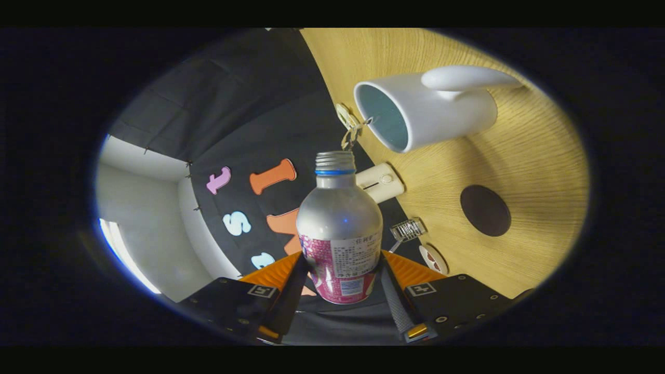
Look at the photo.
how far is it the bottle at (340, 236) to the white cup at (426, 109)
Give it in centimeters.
10.7cm
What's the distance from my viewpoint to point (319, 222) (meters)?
0.103m
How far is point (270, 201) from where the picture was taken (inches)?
36.8in
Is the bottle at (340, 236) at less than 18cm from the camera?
yes
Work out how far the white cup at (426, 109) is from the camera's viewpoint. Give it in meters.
0.084m
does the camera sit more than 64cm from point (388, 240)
yes
